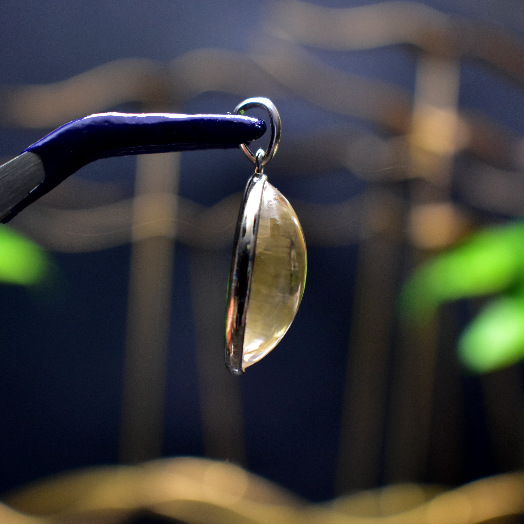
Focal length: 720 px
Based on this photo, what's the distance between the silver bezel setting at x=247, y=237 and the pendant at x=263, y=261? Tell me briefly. ~0.5 centimetres
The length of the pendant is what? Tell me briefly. 3.0 centimetres.
